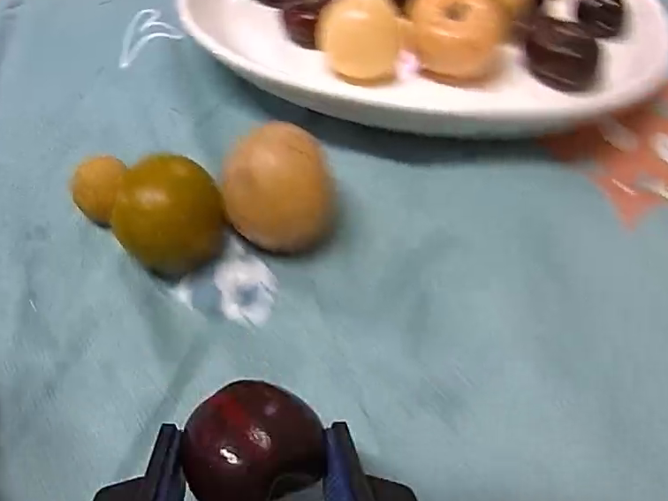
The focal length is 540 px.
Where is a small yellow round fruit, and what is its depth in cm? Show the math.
Position in the image: (99, 187)
Edges: (85, 216), (105, 154)
Apparent size = √((105 - 85)² + (216 - 154)²) = 65 px
True size ≈ 2.5 cm
Distance = focal length · true size / apparent size = 540 · 2.5 / 65 = 20.8 cm
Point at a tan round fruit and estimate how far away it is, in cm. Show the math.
Position in the image: (278, 185)
Edges: (259, 126), (297, 254)
Apparent size = √((297 - 259)² + (254 - 126)²) = 134 px
True size ≈ 4.3 cm
Distance = focal length · true size / apparent size = 540 · 4.3 / 134 = 17.3 cm
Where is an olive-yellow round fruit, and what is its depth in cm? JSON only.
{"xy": [168, 212], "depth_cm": 16.9}
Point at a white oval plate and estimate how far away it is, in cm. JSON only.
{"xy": [230, 26], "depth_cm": 25.3}
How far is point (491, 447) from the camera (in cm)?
13.6
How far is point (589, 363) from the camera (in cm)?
14.0
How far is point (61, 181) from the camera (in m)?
0.23
